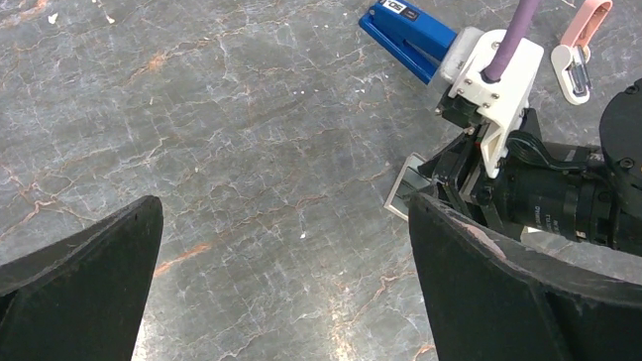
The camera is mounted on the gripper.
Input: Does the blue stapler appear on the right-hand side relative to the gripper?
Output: Yes.
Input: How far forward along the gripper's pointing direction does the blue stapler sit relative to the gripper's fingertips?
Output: 26 centimetres.
